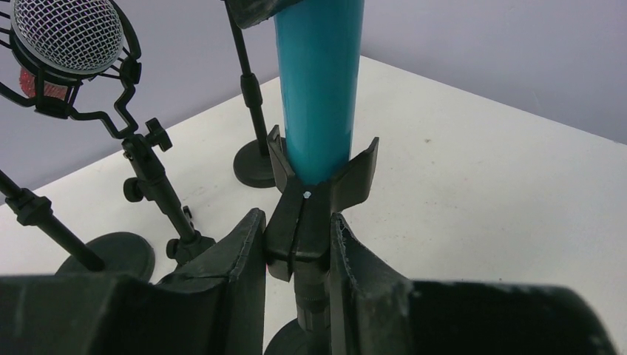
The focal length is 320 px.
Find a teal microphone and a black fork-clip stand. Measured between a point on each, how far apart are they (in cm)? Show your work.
Teal microphone: pixel (319, 24), depth ~ 10.5 cm
Black fork-clip stand: pixel (296, 236), depth ~ 12.6 cm
Offset across the image ~ 7.4 cm
Depth offset = 12.6 - 10.5 = 2.1 cm
Total distance = sqrt(offset across the image**2 + depth offset**2) = sqrt(7.4**2 + 2.1**2) = 7.7 cm
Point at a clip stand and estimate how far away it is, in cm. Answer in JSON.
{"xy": [118, 253], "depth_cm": 39.0}
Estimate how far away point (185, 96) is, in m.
0.626
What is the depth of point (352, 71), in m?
0.124
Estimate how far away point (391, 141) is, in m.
0.529
